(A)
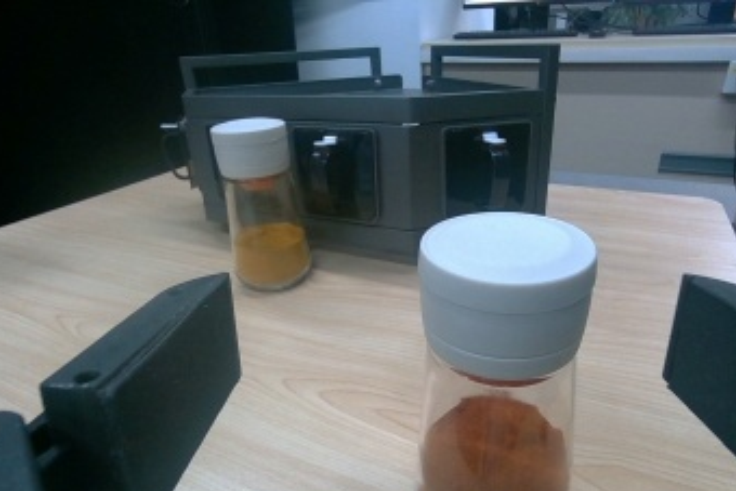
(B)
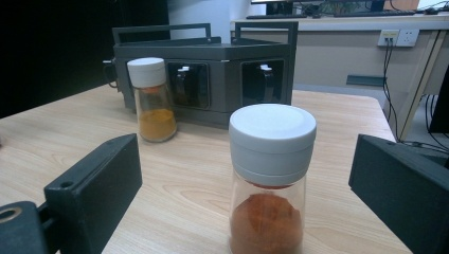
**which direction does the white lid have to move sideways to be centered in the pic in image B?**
Right.

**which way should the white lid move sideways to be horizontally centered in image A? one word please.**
Right.

